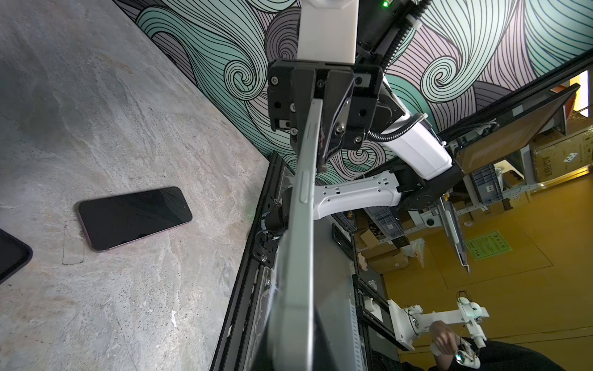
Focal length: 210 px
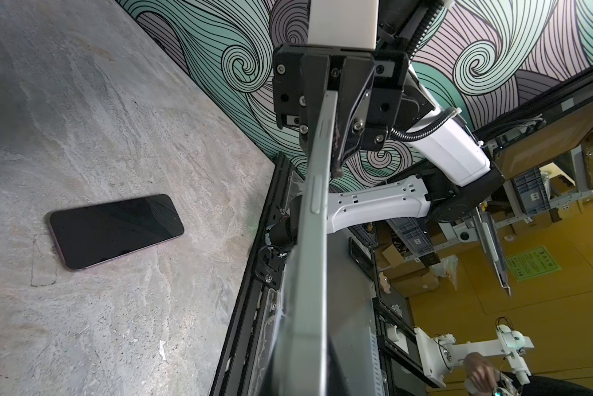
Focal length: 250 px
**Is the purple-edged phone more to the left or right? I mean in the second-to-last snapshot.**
left

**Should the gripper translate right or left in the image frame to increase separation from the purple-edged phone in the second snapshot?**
right

